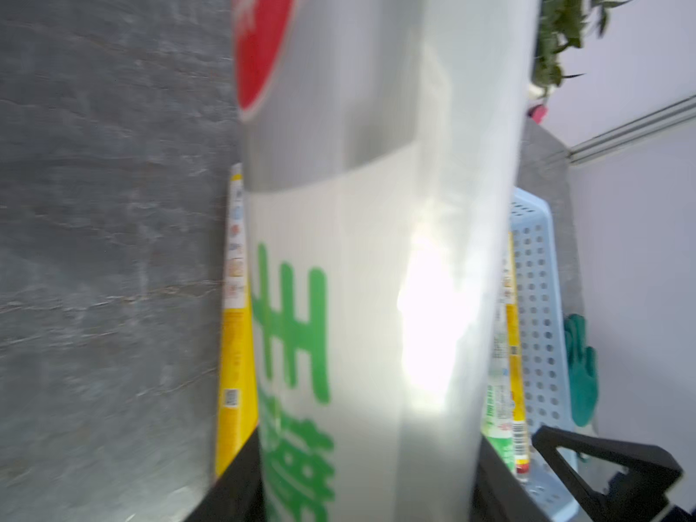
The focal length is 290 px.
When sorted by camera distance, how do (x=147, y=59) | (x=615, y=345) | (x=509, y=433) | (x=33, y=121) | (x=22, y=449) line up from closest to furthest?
(x=22, y=449) → (x=33, y=121) → (x=147, y=59) → (x=509, y=433) → (x=615, y=345)

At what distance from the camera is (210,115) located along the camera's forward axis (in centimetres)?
25.1

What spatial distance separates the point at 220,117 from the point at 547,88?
12.27 inches

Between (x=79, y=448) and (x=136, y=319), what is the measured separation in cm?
7.5

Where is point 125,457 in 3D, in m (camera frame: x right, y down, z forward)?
(-0.143, 0.119, 0.195)

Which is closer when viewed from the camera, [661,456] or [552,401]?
[661,456]

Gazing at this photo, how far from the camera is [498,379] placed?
335 mm

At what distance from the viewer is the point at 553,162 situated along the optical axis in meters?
0.638

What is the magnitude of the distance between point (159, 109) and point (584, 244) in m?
0.829

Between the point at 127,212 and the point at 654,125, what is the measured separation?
0.918 m

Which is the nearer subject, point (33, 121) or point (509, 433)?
point (33, 121)

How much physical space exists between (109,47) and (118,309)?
7.11 inches

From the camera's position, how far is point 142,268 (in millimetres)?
212

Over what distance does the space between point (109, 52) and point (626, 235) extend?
2.870 ft

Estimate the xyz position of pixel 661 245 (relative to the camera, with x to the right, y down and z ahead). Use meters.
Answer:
(0.634, -0.029, 0.567)

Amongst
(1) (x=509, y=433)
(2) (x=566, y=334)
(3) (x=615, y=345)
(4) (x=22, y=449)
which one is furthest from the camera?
(3) (x=615, y=345)

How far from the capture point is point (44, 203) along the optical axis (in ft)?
0.625

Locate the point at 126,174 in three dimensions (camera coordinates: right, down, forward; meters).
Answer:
(-0.159, -0.058, 0.215)

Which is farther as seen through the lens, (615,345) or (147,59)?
(615,345)

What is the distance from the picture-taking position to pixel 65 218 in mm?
195

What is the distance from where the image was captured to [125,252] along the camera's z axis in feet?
0.685

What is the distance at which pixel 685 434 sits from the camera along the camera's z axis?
51.5 cm

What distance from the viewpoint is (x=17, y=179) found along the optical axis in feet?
0.609
